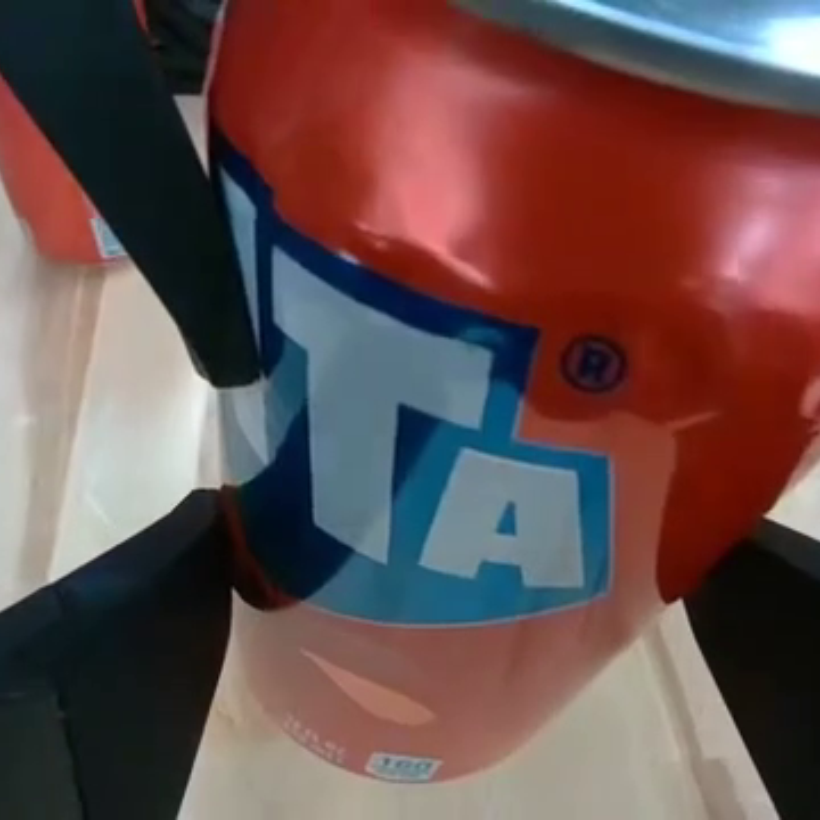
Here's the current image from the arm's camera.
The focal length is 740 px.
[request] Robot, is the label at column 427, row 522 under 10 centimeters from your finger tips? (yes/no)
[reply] Yes.
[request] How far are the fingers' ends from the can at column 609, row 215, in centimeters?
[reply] 6.4 centimeters.
